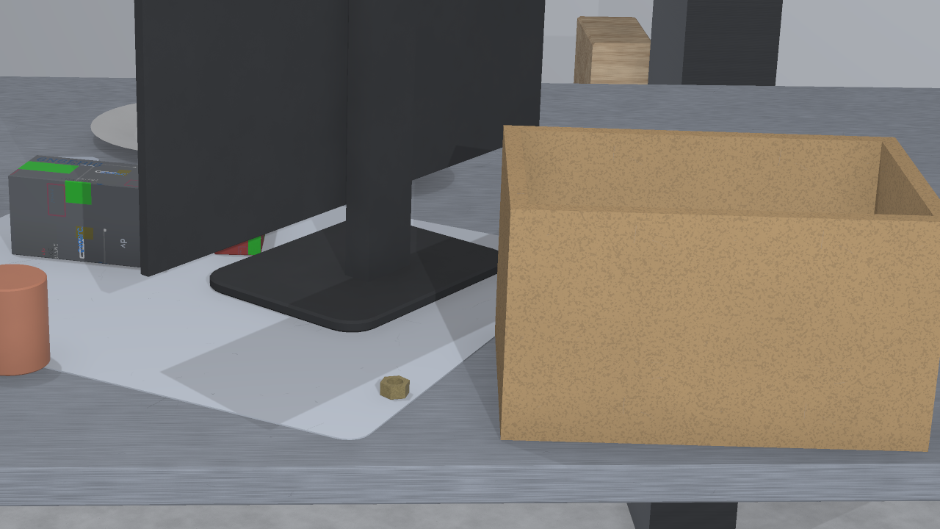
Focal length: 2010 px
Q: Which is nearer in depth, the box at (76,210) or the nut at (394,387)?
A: the nut
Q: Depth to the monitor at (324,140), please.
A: 1.61 m
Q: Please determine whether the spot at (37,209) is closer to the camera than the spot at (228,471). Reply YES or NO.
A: NO
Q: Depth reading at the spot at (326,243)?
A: 1.74 m
